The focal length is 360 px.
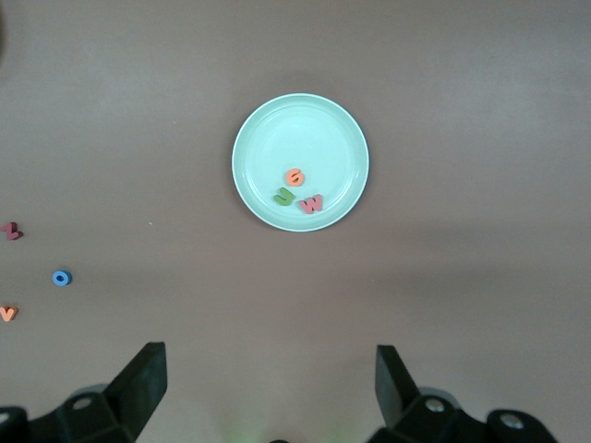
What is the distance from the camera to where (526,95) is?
523 millimetres

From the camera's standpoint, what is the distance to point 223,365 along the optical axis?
615 mm

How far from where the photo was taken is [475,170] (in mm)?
546

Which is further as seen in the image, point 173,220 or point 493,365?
point 493,365

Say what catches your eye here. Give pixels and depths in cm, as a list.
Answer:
- green plate [296,125]: 52.5 cm

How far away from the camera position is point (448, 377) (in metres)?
0.622

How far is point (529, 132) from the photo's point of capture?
534 mm

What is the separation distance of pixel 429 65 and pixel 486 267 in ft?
1.076

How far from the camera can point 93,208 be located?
55.4 cm

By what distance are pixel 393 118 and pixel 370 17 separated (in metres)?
0.144

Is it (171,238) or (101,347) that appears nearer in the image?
(171,238)

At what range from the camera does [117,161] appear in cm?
53.9

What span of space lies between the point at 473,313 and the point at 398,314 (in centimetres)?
12.6

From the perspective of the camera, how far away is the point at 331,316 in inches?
23.46

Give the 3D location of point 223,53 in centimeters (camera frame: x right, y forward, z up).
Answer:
(-10.5, 50.7, 24.1)

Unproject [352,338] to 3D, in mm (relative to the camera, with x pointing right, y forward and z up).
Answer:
(92, 605, -196)

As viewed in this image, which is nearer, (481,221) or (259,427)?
(481,221)

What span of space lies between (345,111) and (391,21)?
0.143 metres
